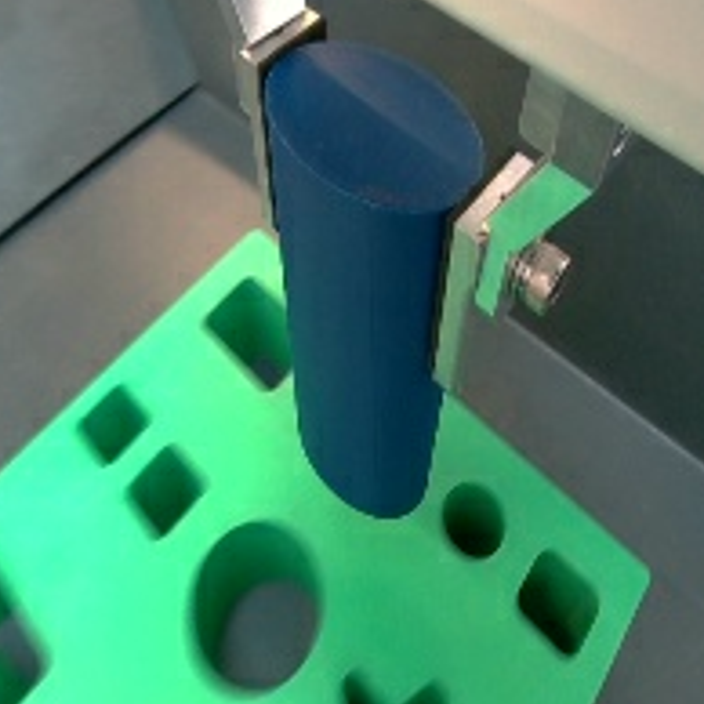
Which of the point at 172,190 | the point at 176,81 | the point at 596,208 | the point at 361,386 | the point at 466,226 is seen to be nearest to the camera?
the point at 466,226

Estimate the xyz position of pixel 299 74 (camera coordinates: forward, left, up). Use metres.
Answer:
(0.135, 0.012, 0.049)

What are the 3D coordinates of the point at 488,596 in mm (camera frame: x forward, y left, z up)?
(217, -53, -72)

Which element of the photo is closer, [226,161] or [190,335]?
[190,335]

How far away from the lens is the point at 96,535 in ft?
0.756

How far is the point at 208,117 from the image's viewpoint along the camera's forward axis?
0.449 meters

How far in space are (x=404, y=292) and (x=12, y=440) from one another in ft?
0.902

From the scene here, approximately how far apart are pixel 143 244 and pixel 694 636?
0.358m

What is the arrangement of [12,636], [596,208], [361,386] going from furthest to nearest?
[596,208], [12,636], [361,386]

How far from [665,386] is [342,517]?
18.5 cm

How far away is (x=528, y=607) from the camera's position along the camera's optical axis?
0.830 ft

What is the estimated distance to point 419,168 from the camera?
4.83 inches

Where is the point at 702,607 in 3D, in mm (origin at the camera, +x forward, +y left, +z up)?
(263, -165, -91)

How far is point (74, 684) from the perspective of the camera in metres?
0.202

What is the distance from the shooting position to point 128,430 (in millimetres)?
282

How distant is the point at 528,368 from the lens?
0.330 meters

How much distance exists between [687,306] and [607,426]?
0.063 m

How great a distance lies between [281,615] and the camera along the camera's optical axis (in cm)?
25.9

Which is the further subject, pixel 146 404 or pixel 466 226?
pixel 146 404

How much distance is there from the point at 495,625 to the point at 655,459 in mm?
144

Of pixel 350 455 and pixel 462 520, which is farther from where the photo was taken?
pixel 462 520

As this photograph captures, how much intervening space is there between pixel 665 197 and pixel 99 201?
1.161ft

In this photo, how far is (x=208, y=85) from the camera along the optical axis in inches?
18.08
